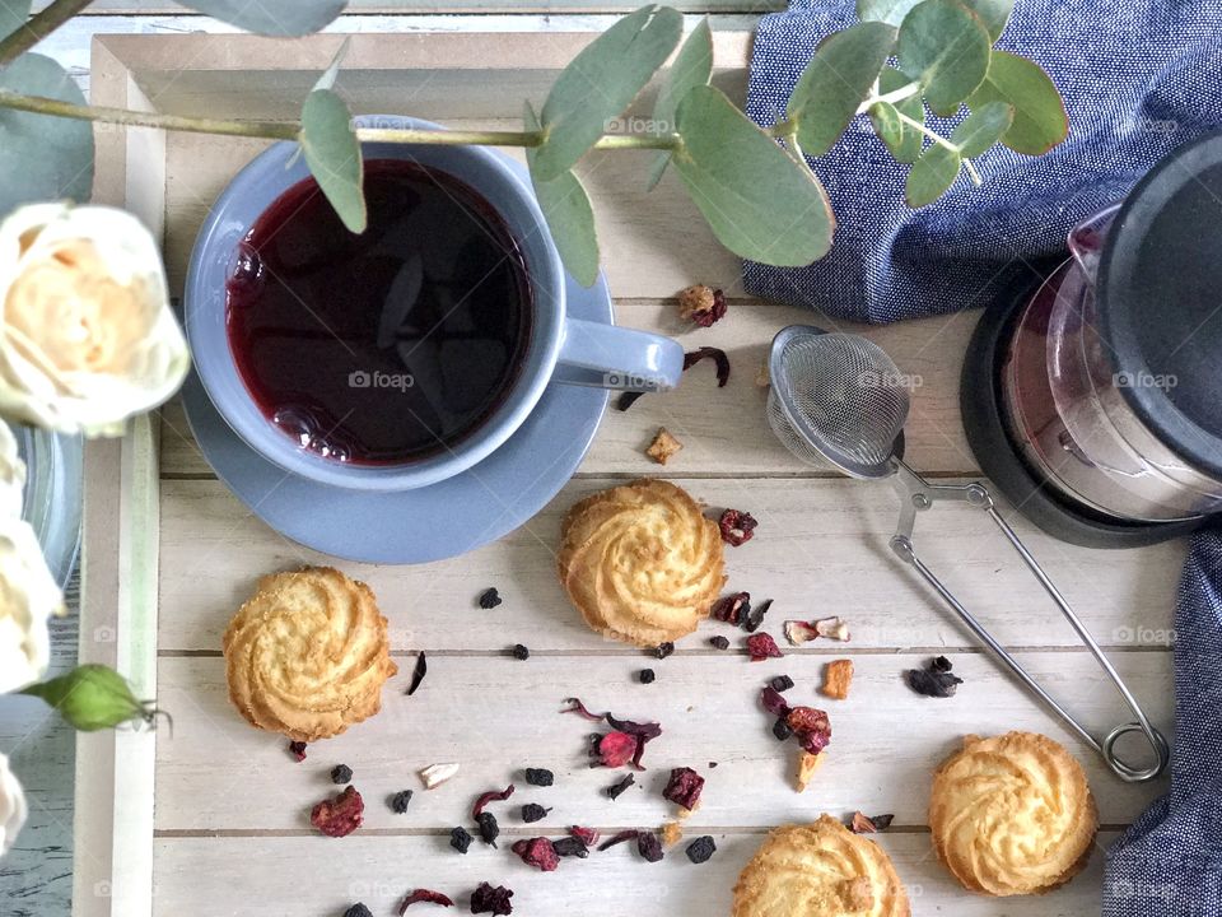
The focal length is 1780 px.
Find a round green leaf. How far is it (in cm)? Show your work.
Location: (567, 215)
Opposite edges: (526, 103), (592, 284)
Apparent span = √((592 - 526)² + (284 - 103)²) = 193 px
Real span ≈ 4.1 cm
Distance from the camera = focal length · real span / apparent span = 1780 · 4.1 / 193 = 37.8 cm
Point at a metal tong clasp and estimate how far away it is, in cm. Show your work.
Location: (984, 499)
Opposite edges: (892, 459), (1157, 774)
Apparent span = √((1157 - 892)² + (774 - 459)²) = 412 px
Real span ≈ 11.8 cm
Distance from the camera = focal length · real span / apparent span = 1780 · 11.8 / 412 = 51.0 cm
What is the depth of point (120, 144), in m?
0.477
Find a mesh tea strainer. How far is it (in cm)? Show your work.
Location: (859, 443)
Opposite edges: (779, 333), (1153, 776)
Apparent span = √((1153 - 779)² + (776 - 333)²) = 580 px
Real span ≈ 16.5 cm
Distance from the camera = focal length · real span / apparent span = 1780 · 16.5 / 580 = 50.6 cm
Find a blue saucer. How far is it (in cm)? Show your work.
Location: (427, 506)
Opposite edges: (251, 510), (591, 441)
Apparent span = √((591 - 251)² + (510 - 441)²) = 347 px
Real span ≈ 9.4 cm
Distance from the camera = focal length · real span / apparent span = 1780 · 9.4 / 347 = 48.2 cm
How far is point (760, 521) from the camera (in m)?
0.514
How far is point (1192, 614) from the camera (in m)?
0.509
